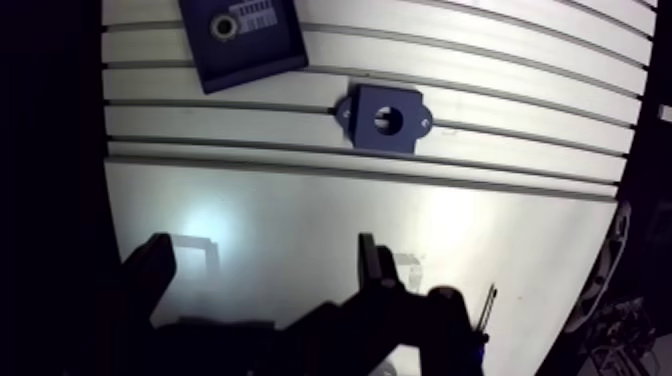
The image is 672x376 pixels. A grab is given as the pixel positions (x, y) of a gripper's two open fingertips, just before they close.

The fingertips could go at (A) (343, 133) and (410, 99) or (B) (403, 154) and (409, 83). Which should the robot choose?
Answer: B

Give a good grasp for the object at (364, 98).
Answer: [[372, 152], [381, 79]]

